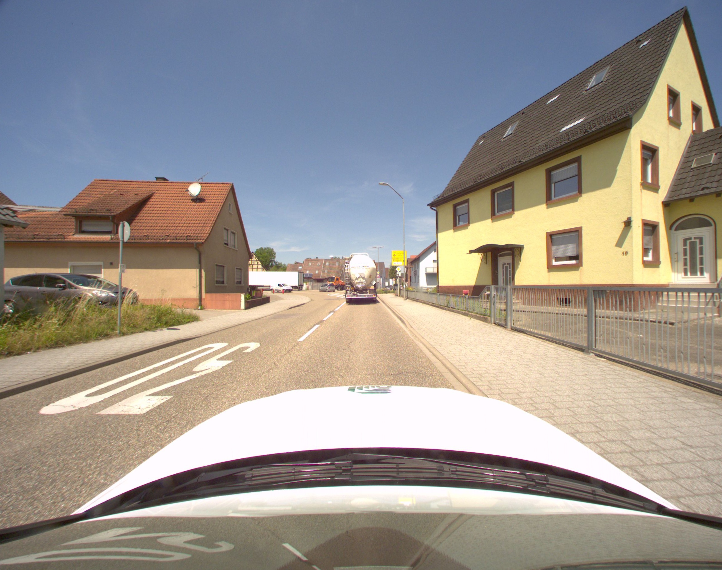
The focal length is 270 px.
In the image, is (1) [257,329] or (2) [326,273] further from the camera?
(2) [326,273]

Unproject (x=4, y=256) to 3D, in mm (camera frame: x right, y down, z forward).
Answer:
(-8832, -651, 6594)

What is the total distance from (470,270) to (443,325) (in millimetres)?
8374

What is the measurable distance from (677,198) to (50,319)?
20.3m

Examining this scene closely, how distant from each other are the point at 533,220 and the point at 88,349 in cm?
1622

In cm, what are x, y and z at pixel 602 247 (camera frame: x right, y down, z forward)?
(898, -136, 1024)

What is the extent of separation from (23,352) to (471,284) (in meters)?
16.8

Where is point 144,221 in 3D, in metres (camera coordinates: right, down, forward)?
(-13.89, -3.87, 16.98)

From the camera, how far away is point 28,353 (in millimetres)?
5729

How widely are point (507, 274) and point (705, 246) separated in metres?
6.66

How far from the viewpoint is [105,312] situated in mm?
8779

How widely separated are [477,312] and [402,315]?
315cm

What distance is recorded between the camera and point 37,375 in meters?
4.44

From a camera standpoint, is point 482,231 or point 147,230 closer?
point 482,231

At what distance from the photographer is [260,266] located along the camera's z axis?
6327cm

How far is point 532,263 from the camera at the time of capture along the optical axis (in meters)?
12.7

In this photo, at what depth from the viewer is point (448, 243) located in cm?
1778

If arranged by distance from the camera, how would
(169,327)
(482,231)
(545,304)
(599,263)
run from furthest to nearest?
(482,231) → (599,263) → (169,327) → (545,304)

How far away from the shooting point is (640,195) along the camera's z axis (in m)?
9.72

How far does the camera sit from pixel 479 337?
6977 mm

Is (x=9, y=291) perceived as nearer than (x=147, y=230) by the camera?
Yes

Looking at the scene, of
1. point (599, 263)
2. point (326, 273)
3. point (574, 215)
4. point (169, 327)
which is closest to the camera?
point (169, 327)

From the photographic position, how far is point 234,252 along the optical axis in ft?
69.6
